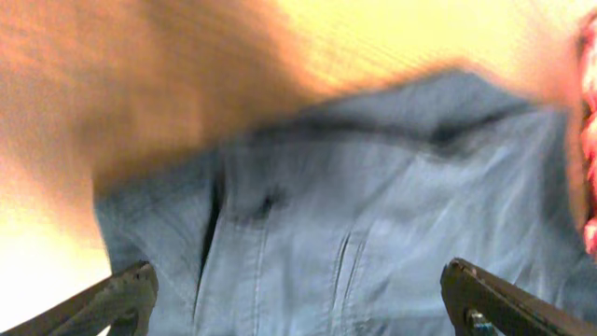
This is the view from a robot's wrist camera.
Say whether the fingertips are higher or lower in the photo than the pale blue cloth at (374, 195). lower
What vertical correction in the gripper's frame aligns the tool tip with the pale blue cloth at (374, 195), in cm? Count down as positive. +5.8
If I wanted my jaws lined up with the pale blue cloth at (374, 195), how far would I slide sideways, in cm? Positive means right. +6.2
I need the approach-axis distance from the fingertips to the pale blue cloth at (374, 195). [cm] 14.5
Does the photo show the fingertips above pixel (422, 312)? yes
